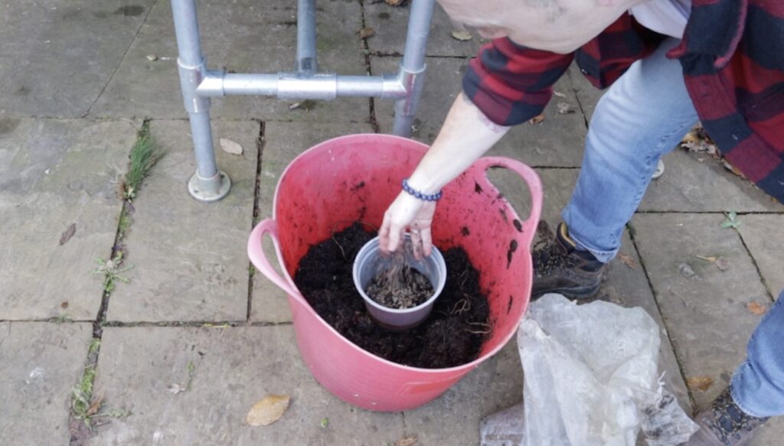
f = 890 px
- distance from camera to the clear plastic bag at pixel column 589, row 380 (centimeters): 140.8
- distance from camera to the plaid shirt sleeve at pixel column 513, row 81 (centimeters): 126.3
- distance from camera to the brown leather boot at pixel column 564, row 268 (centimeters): 166.6
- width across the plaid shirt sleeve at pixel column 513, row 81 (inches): 6.0
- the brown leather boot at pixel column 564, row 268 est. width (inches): 4.9
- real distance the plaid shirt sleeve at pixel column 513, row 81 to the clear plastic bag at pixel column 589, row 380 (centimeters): 49.2
